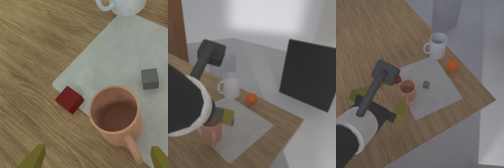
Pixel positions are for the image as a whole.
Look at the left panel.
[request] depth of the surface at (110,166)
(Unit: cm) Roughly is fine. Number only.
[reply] 30
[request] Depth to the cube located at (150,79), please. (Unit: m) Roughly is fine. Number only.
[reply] 0.32
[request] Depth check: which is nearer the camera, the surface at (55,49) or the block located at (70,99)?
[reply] block located at (70,99)
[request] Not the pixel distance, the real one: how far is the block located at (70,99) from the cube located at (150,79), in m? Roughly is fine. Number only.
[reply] 0.14
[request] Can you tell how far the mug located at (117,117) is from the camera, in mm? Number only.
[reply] 325
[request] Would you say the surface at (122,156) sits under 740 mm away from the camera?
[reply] yep
